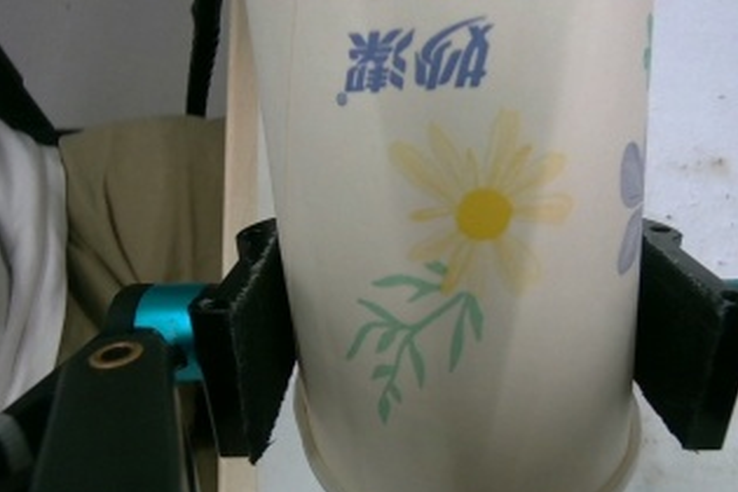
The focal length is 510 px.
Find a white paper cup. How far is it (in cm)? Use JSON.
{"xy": [455, 108], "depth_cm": 6.6}
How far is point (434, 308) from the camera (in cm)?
7.4
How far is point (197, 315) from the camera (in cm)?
7.6
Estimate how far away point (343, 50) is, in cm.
6.6
